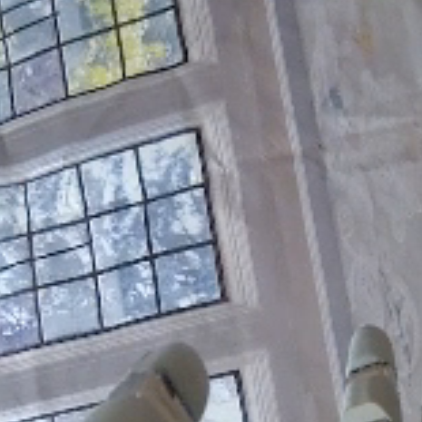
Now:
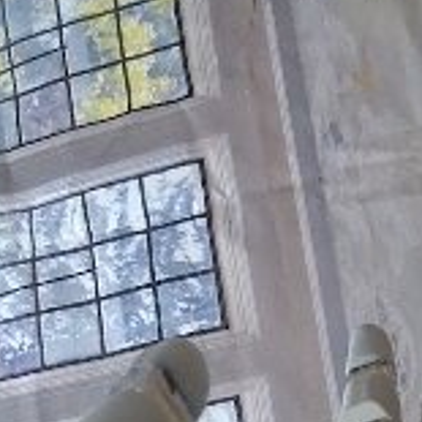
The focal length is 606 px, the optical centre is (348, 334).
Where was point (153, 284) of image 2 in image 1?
[151, 257]
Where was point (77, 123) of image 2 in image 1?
[71, 93]
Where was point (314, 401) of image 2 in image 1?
[315, 374]
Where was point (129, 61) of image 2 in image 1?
[122, 27]
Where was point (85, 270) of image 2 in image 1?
[82, 244]
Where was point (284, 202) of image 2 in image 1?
[283, 171]
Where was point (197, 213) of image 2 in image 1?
[194, 183]
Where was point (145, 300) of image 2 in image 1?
[143, 274]
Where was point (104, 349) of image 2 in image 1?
[102, 324]
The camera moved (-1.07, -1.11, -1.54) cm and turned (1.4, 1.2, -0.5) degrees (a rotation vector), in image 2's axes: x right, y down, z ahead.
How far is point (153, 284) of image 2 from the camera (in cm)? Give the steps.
Match in image 1: (151, 257)
Lens distortion: small, but non-square pixels can throw off triangulation
Depth ≈ 62.1 cm
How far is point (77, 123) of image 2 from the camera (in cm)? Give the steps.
Match in image 1: (71, 93)
Lens distortion: small, but non-square pixels can throw off triangulation
Depth ≈ 65.1 cm
